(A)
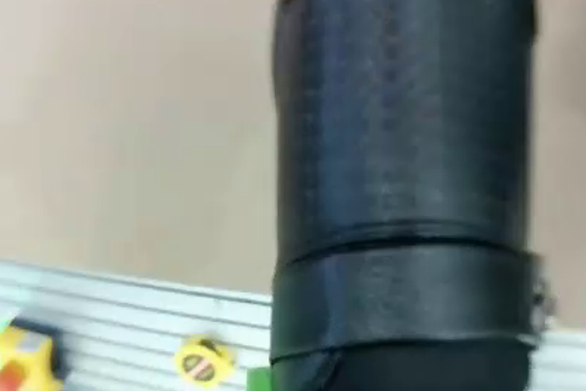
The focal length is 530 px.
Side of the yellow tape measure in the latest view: left.
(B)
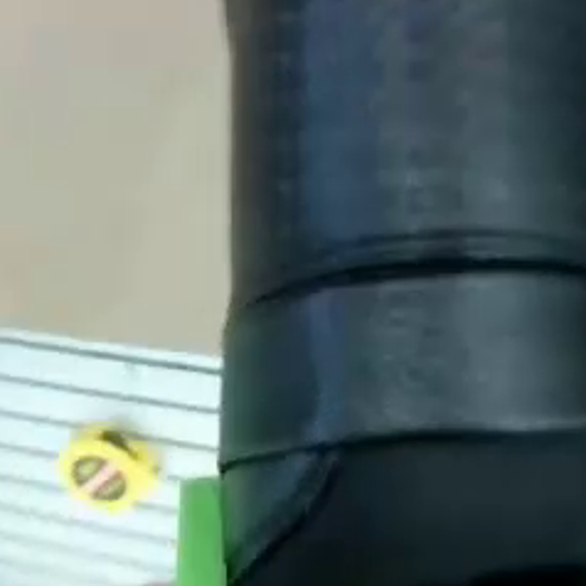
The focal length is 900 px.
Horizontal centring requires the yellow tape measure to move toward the right.
